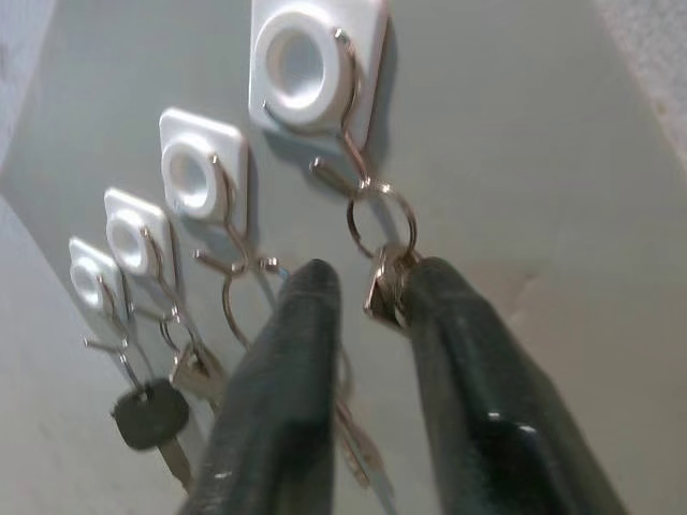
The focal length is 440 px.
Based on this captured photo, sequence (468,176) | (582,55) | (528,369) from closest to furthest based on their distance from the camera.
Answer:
(528,369) → (582,55) → (468,176)

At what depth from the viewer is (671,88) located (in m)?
0.091

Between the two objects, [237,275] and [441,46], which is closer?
[441,46]

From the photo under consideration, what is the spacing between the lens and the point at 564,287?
11.5 cm

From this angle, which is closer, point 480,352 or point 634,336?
point 480,352

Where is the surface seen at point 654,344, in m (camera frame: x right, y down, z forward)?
(0.077, 0.023, 0.108)

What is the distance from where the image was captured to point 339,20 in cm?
11.4

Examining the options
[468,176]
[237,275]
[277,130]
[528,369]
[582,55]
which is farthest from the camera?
[237,275]

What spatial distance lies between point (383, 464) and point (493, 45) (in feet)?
0.518

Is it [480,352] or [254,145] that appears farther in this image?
[254,145]

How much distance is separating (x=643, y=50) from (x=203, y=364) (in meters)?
0.214

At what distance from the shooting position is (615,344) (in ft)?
0.370

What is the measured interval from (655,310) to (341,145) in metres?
0.092

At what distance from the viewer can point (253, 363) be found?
6.5cm

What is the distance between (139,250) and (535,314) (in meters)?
0.180

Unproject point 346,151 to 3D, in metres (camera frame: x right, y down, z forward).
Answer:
(0.000, -0.030, 0.129)

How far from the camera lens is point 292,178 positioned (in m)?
0.148

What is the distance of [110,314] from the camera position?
0.268 metres

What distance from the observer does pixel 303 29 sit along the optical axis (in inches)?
4.51

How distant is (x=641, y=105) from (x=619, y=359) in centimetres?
6.4

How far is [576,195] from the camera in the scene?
0.105 m

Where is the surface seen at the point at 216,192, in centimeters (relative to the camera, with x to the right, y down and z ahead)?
(-4.7, -2.2, 15.7)

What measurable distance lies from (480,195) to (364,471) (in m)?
0.134
